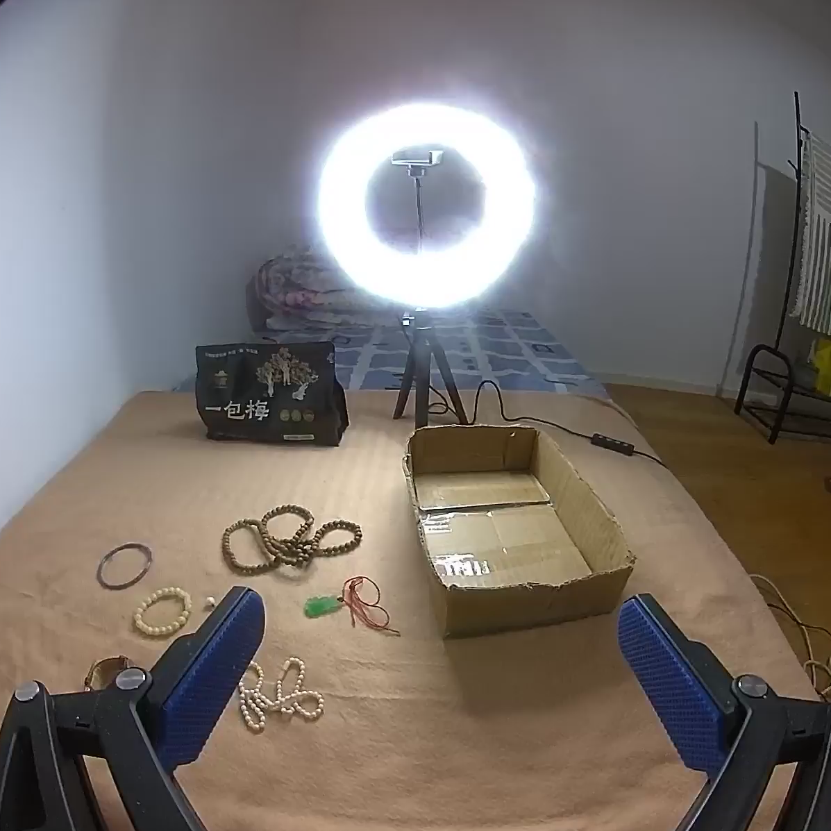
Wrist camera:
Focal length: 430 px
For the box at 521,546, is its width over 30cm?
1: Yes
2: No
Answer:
2
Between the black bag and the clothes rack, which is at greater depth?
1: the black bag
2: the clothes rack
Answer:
2
